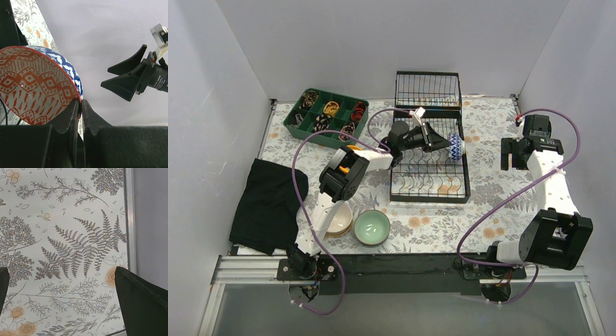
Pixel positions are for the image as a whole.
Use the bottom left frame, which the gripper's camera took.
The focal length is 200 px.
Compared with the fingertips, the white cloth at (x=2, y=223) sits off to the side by 8.0 centimetres left.
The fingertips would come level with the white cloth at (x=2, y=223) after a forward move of 11.2 centimetres.
